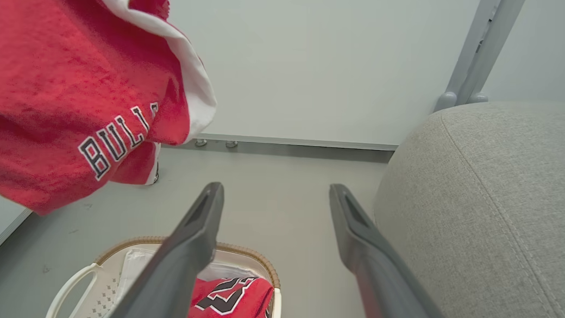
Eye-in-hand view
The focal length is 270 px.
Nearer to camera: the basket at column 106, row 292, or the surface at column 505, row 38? basket at column 106, row 292
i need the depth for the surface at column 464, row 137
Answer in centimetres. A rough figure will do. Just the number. 33
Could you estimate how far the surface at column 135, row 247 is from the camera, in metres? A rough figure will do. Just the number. 0.42
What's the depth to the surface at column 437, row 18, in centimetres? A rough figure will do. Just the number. 55
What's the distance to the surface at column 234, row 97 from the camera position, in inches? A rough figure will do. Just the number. 28
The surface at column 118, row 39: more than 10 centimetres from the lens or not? yes
